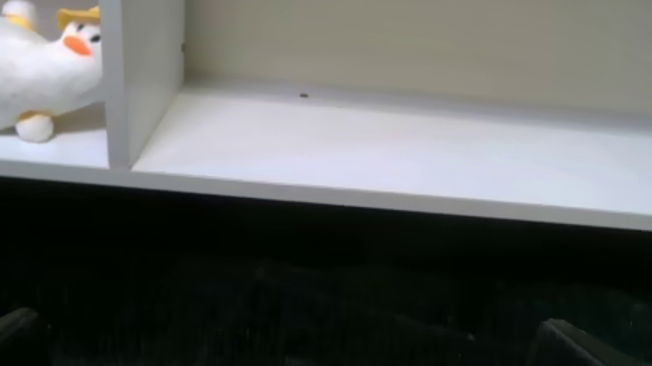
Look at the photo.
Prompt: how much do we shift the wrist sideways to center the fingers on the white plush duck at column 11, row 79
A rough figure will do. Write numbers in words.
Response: left: seventeen centimetres

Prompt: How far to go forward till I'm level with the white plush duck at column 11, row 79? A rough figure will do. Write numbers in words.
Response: twenty-one centimetres

